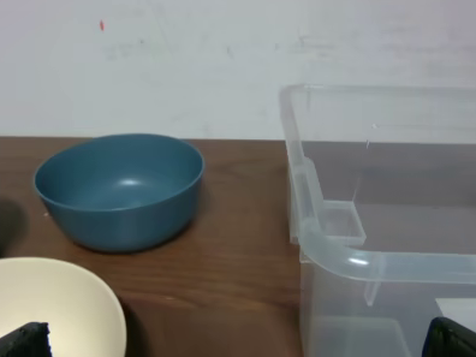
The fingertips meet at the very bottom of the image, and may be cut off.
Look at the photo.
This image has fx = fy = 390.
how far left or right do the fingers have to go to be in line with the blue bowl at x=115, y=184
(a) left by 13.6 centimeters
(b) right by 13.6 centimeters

(a) left by 13.6 centimeters

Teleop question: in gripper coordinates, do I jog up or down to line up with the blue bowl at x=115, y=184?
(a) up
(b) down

(b) down

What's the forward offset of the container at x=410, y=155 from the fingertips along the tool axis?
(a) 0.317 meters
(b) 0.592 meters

(a) 0.317 meters

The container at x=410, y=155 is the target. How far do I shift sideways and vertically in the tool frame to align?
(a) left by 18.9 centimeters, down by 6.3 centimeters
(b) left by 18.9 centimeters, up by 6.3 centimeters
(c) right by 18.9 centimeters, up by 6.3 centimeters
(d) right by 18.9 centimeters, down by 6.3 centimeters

(d) right by 18.9 centimeters, down by 6.3 centimeters

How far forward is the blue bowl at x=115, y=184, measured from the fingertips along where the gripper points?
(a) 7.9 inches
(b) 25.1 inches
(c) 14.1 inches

(c) 14.1 inches

